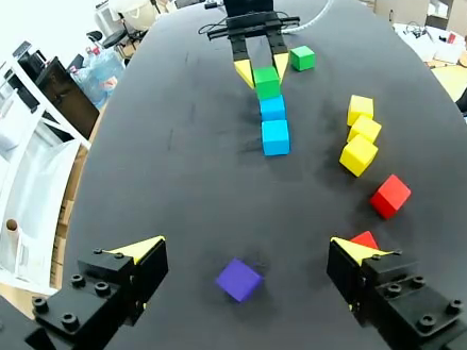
Operator: Suppose a tracker confused the two and placed the yellow cube at (357, 154) at the blue cube at (274, 130)'s location. In the image, is its error toward the left or right?
Robot: left
Operator: If the photo were rotated 90 degrees clockwise, would the red cube at (393, 194) appear above or below the green cube at (303, 55)?
Robot: below
Operator: Is the x-value of the purple cube at (239, 281) larger than that of the red cube at (393, 194) in the image?
Robot: no
